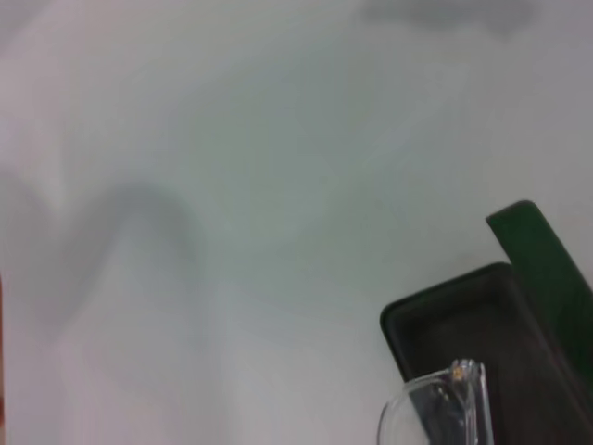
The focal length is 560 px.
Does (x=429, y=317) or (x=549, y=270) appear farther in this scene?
(x=429, y=317)

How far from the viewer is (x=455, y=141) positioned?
0.929 ft

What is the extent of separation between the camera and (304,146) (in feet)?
0.980

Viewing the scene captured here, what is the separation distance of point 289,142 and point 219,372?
0.407 ft

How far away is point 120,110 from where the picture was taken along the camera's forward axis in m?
0.334

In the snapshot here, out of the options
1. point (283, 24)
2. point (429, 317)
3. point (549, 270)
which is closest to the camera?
point (549, 270)

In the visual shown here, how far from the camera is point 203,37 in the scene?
1.138 ft

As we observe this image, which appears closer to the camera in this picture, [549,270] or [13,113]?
[549,270]

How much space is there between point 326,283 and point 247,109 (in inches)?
4.46

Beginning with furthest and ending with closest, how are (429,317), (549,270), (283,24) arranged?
(283,24), (429,317), (549,270)

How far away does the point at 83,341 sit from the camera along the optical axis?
0.275 metres

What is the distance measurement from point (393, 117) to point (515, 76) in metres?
0.065

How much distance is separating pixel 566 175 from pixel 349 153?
104mm

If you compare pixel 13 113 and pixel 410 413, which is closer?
pixel 410 413

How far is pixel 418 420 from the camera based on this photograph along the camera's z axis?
0.752 ft

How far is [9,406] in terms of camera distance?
26.9 cm

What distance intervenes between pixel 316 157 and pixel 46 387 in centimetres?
17.3

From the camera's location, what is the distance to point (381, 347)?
0.248 metres

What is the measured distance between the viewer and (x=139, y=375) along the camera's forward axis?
0.863 feet

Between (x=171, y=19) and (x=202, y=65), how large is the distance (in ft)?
0.157

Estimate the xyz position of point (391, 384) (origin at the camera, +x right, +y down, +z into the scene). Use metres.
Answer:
(0.038, 0.069, 0.241)

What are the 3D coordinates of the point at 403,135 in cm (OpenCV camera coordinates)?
(5.2, -4.6, 29.0)

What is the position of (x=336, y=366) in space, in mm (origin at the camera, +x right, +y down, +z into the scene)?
(15, 63, 248)
